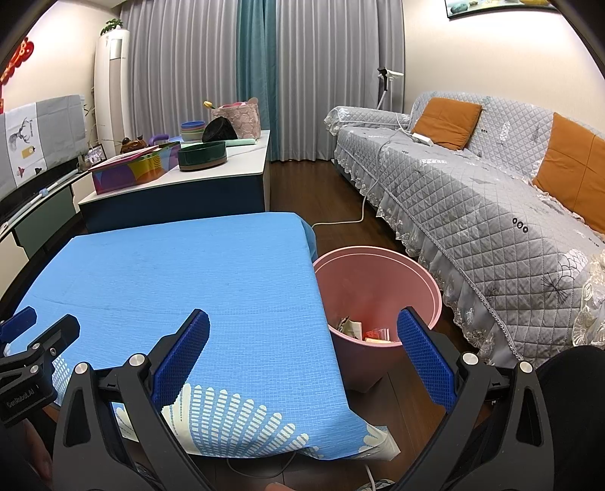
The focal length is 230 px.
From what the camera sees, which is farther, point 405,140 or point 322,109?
point 322,109

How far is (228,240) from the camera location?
17.69 inches

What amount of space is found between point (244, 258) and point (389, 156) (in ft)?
2.674

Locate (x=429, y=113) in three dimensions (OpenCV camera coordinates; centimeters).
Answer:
(90.4, -95.9, 126.9)

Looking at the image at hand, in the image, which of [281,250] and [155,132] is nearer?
[281,250]

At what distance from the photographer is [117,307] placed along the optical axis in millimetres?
285

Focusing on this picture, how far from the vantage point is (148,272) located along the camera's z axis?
1.182 feet

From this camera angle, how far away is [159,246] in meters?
0.435

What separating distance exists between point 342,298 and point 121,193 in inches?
24.98

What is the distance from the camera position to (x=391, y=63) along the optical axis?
5.797ft

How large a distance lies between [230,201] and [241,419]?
462mm

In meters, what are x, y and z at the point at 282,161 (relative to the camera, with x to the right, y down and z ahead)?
(-0.210, -0.906, 2.298)

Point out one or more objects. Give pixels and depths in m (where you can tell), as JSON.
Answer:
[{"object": "grey quilted sofa", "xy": [492, 196], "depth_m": 0.430}, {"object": "white cable", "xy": [362, 218]}, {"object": "pink trash bin", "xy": [378, 278], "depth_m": 0.503}, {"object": "blue cloth", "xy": [182, 272], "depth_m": 0.366}]

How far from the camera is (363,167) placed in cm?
122.4

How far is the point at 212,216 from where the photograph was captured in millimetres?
541

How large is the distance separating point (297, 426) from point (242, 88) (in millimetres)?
2423

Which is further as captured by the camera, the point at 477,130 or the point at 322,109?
the point at 322,109

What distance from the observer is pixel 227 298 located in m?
0.322
